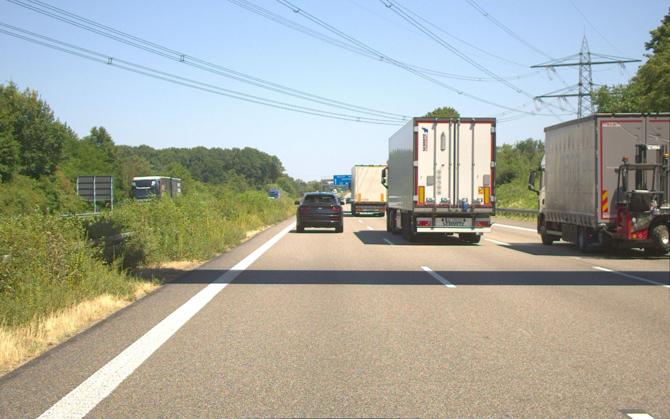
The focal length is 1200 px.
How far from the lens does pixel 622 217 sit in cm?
2962

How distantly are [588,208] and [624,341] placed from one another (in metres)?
20.1

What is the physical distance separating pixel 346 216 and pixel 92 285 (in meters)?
31.8

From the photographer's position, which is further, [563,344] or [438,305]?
[438,305]

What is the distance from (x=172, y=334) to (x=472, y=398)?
497cm

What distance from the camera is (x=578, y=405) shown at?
8.84 m

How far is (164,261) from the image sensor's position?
25.3 m

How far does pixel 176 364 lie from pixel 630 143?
68.1ft

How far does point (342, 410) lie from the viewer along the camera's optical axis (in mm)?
8651

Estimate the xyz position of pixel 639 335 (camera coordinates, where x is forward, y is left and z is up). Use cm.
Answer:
(1344, -345, -145)

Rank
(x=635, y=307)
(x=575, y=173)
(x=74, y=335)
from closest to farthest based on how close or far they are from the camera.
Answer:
(x=74, y=335) < (x=635, y=307) < (x=575, y=173)

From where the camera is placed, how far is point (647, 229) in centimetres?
2842

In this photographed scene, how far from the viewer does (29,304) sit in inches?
529

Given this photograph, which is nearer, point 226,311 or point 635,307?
point 226,311

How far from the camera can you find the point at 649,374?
1044cm

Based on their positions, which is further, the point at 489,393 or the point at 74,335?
the point at 74,335

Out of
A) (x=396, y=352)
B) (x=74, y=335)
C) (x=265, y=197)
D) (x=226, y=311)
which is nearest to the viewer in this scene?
(x=396, y=352)

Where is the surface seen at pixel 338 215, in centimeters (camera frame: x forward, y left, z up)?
(4864, -24, -44)

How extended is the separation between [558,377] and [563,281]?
12.0m

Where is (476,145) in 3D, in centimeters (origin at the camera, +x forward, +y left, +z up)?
(3652, -438, 182)

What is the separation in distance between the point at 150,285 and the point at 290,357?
8.30 metres

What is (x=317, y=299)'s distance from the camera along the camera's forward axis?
1803 cm

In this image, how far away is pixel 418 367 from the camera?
35.4 ft
